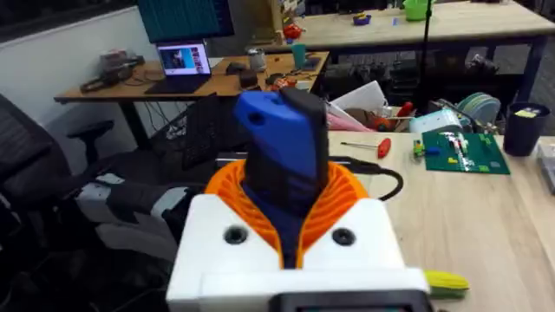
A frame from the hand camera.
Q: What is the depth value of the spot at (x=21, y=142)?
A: 146.7 centimeters
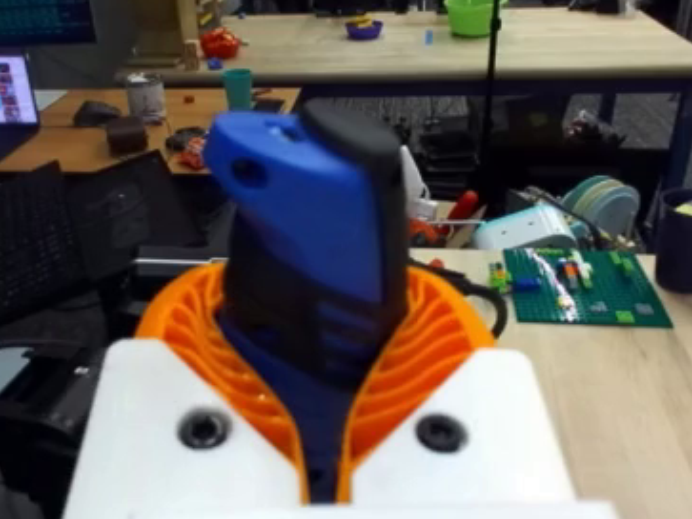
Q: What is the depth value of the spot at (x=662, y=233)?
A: 80.9 centimeters
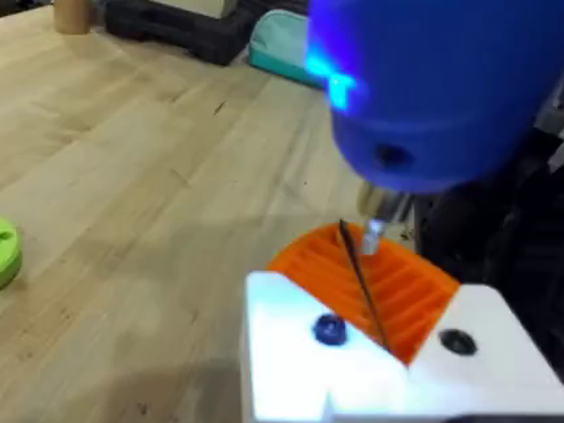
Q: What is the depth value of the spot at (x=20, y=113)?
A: 50.4 centimeters
